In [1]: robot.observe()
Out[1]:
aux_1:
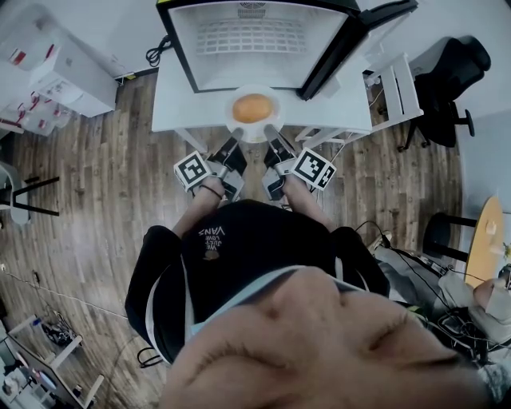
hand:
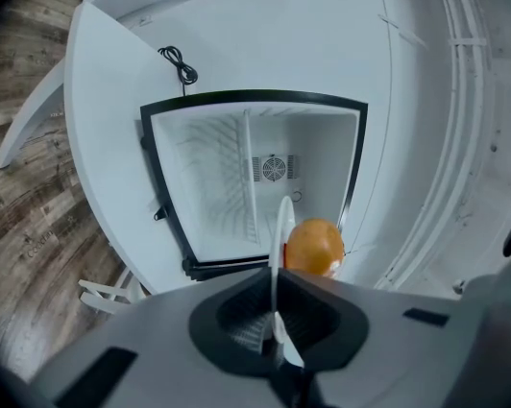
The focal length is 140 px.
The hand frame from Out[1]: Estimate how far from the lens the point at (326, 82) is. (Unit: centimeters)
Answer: 45.4 cm.
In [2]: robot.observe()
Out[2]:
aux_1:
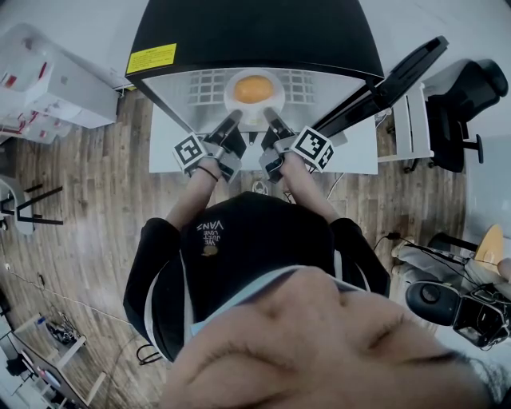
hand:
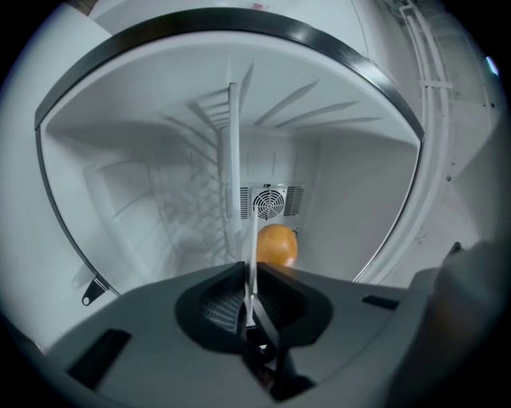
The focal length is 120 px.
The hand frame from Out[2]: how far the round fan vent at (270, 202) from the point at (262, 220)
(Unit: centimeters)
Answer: 6.0 cm.
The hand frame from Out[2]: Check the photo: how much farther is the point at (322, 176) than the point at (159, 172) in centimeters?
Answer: 7.0 cm.
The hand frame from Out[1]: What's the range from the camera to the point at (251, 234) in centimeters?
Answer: 48.4 cm.
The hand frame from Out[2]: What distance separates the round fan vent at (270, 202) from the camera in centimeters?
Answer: 30.7 cm.
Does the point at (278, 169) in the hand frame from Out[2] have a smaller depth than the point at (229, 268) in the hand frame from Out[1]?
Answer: Yes.
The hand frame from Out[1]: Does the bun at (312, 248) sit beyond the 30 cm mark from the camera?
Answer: No.
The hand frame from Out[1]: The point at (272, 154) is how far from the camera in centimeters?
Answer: 48.3 cm.
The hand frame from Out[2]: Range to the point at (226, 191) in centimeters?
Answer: 27.7 cm.
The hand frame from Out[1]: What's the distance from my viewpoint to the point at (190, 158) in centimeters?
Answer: 41.1 cm.
